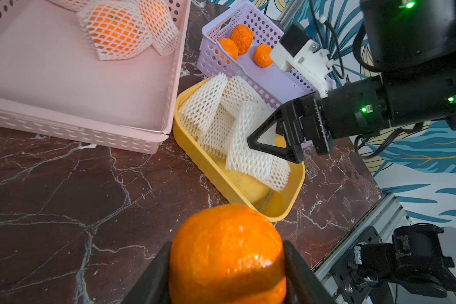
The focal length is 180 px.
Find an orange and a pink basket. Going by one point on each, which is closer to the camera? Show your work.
Orange: pixel (226, 254), depth ~ 7.0 cm
Pink basket: pixel (42, 87), depth ~ 26.0 cm
Compare the depths: 7.0 < 26.0
Answer: orange
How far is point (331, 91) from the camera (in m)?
0.217
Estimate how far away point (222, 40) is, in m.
0.429
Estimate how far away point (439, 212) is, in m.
0.509
